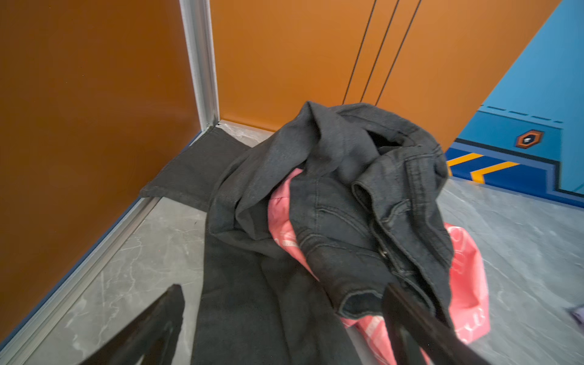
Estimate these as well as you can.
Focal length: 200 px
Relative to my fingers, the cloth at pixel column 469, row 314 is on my right.
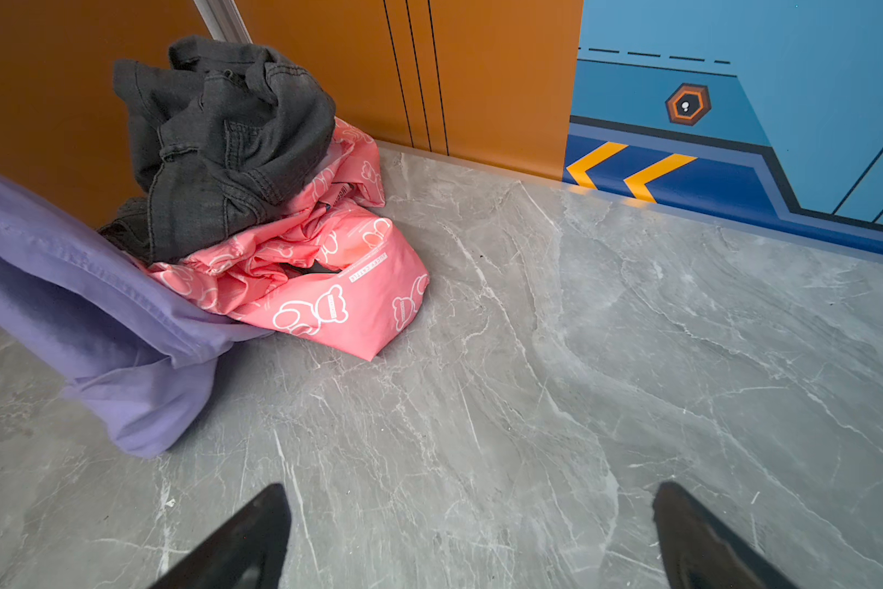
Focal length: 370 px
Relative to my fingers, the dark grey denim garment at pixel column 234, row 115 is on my left.
